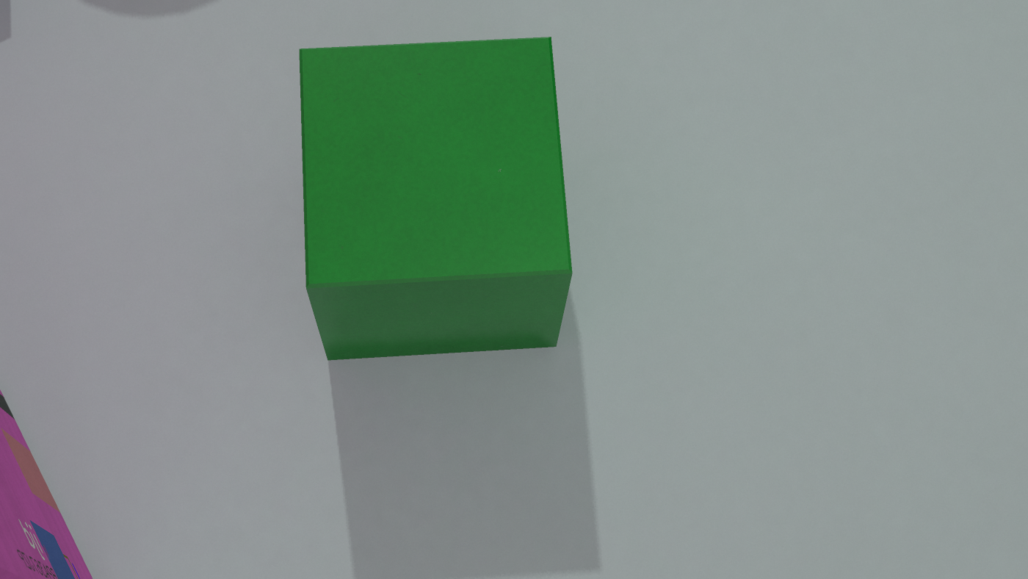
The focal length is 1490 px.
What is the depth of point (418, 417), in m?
0.265
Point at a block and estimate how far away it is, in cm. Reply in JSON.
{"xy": [433, 197], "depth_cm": 23.4}
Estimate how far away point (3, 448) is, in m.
0.235
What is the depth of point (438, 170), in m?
0.235
